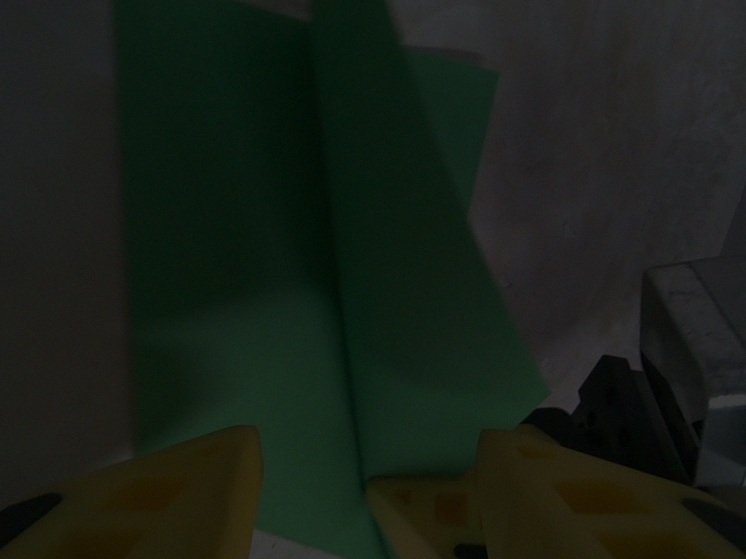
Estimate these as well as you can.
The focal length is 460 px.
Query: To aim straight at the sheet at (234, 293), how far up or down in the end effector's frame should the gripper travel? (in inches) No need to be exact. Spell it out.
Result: one inch up
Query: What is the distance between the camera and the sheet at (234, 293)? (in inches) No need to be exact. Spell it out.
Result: four inches
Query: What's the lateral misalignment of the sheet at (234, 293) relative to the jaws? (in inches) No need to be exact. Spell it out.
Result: one inch to the left
